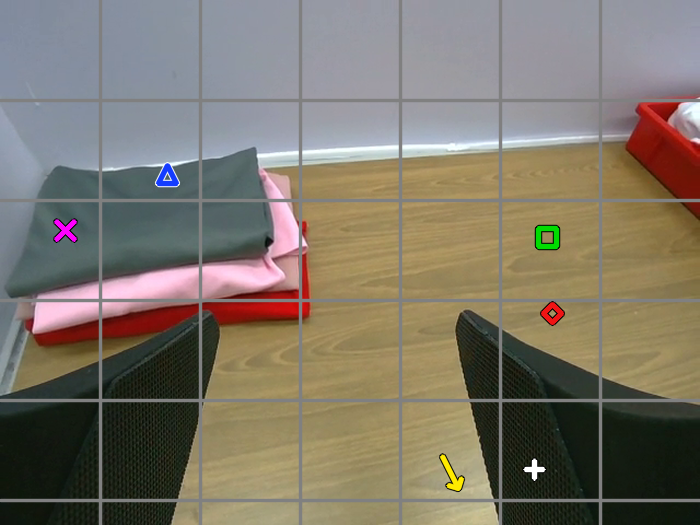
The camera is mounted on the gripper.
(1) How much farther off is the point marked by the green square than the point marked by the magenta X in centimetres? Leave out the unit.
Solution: 14.6
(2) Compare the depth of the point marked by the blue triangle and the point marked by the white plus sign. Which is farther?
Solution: point marked by the blue triangle
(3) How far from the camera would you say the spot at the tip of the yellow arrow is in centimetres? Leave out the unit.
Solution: 37.5
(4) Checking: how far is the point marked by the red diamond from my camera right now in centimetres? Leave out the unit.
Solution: 50.2
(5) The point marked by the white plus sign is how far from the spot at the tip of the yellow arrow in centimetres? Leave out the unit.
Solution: 33.0
